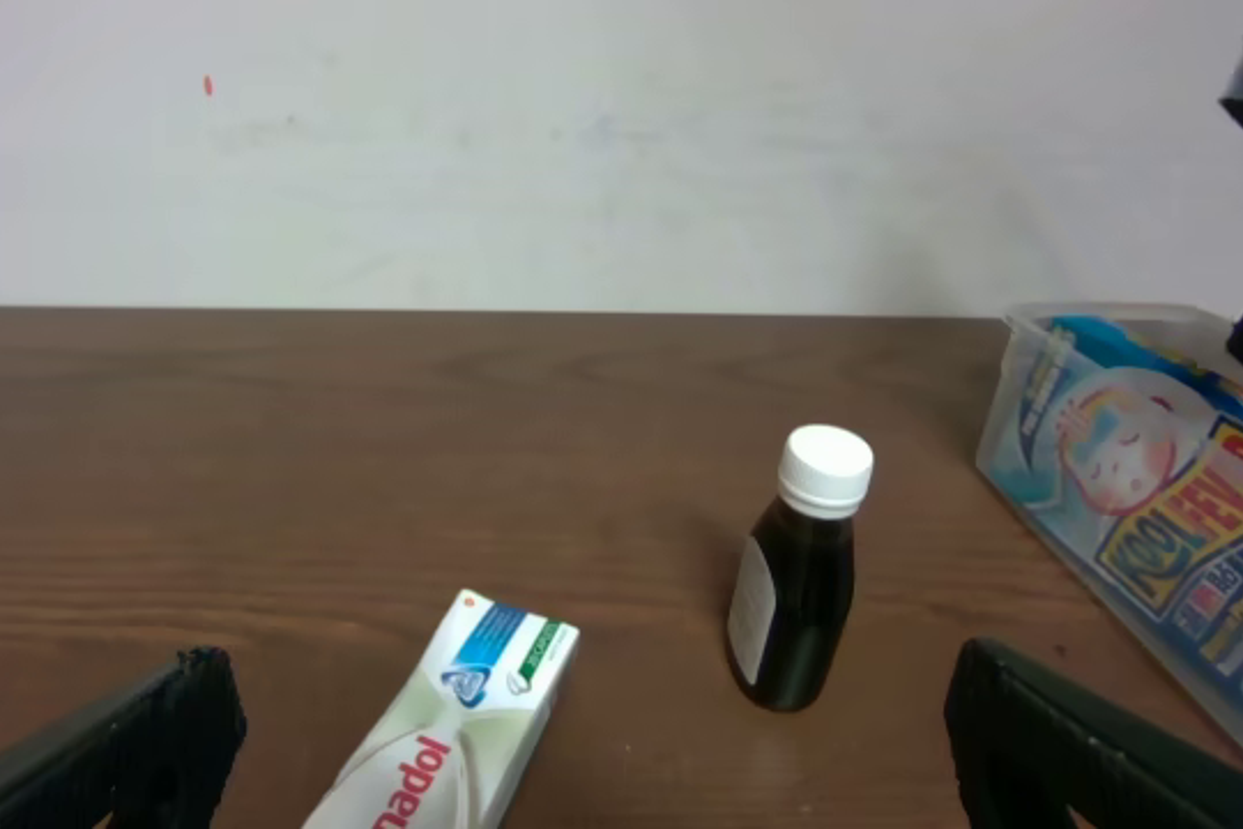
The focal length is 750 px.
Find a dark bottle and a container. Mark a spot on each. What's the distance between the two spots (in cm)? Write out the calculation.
Dark bottle: pixel (797, 574), depth ≈ 26.5 cm
Container: pixel (1124, 461), depth ≈ 33.3 cm
Difference across the image ≈ 17.2 cm
Depth difference = 33.3 - 26.5 = 6.8 cm
Straight-line distance = √(difference across the image² + depth difference²) = √(17.2² + 6.8²) = 18.5 cm
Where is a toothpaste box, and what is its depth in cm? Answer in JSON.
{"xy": [450, 738], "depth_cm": 24.4}
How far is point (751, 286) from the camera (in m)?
0.624
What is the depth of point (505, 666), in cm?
27.0
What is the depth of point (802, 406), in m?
0.510
